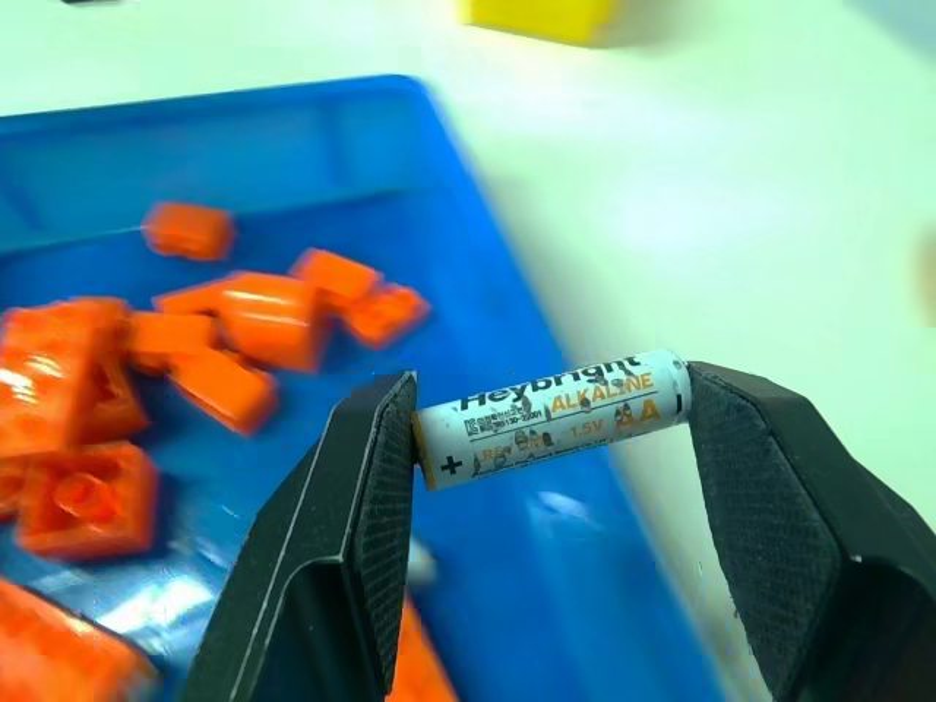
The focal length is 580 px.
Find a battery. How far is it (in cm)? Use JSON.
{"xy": [555, 414], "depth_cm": 9.4}
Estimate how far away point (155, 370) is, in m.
0.212
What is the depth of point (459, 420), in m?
0.096
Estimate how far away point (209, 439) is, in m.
0.204
